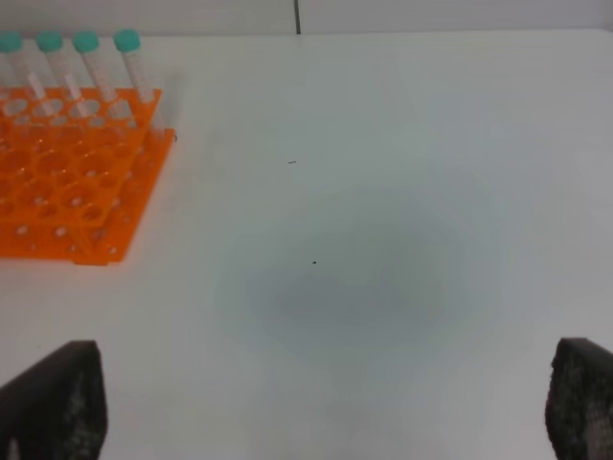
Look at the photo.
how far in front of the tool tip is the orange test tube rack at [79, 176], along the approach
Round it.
37 centimetres
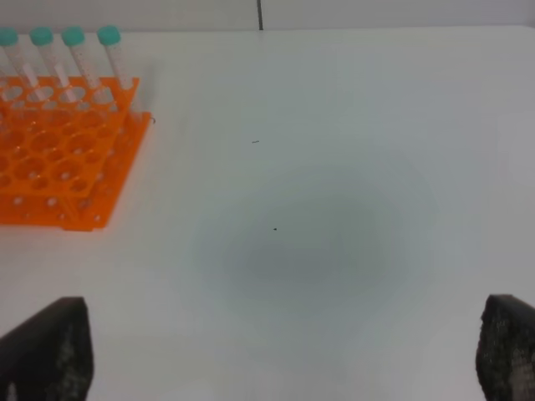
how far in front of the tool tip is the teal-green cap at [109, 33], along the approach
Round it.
40 centimetres
